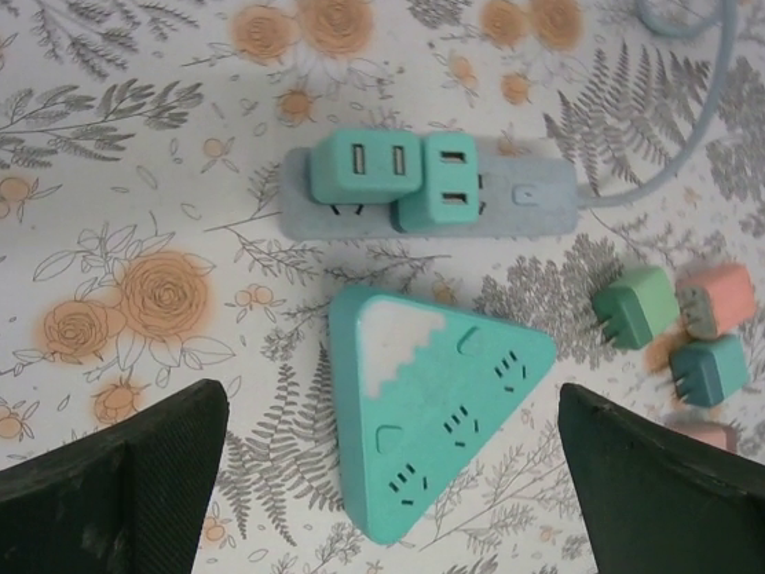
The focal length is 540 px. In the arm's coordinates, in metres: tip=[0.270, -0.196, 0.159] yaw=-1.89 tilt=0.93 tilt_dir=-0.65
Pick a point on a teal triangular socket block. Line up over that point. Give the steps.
Teal triangular socket block: pixel (425, 406)
Going straight down, the gripper lands at: (283, 357)
Error right in the image ~ 0.065 m
Error up in the image ~ -0.025 m
Image right, in the arm's axes = (cos(yaw), sin(yaw)) = (cos(-1.89), sin(-1.89)) = (-0.314, -0.949)
Image up, in the arm's axes = (-sin(yaw), cos(yaw)) = (0.949, -0.314)
Move = error right * image right + error up * image up = 0.065 * (-0.314, -0.949) + (-0.025) * (0.949, -0.314) = (-0.044, -0.054) m
Target = tip + move = (0.270, -0.196) + (-0.044, -0.054) = (0.226, -0.250) m
Distance to move = sqrt((-0.044)**2 + (-0.054)**2) = 0.070 m
Lined up before the move (within 0.02 m)? 0.070 >= 0.02, so no
